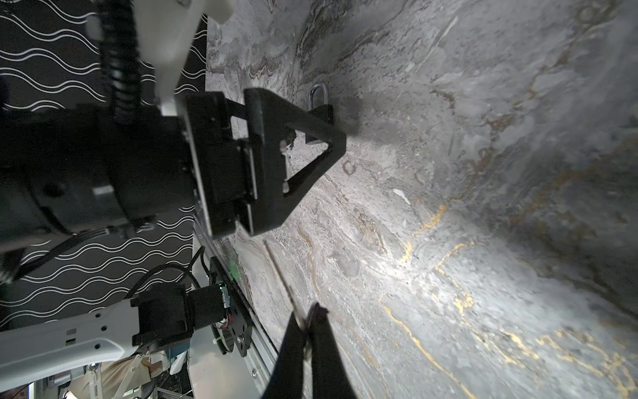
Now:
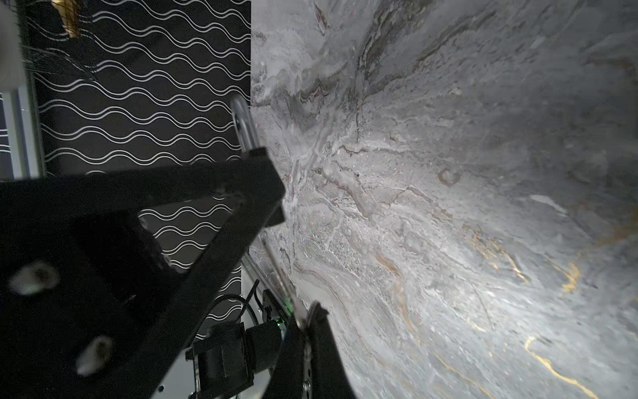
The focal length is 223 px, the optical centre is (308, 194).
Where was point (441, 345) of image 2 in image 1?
[333, 301]
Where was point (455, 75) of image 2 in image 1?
[360, 80]
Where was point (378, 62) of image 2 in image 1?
[311, 53]
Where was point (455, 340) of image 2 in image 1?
[342, 297]
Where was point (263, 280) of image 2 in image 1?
[211, 248]
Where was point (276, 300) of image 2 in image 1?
[221, 266]
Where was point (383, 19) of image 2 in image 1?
[317, 12]
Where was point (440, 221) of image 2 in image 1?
[341, 203]
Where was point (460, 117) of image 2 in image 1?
[360, 118]
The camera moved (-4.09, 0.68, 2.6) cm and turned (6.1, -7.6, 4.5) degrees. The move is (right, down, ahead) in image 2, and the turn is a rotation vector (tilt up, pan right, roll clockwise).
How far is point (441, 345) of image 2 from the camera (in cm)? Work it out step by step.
Same point in image 1: (333, 301)
Lens distortion: small, but non-square pixels can throw off triangulation
Depth by eye ≈ 16.6 cm
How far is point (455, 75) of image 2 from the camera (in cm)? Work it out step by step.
Same point in image 1: (360, 80)
Lens distortion: small, but non-square pixels can throw off triangulation
Depth by eye ≈ 15.1 cm
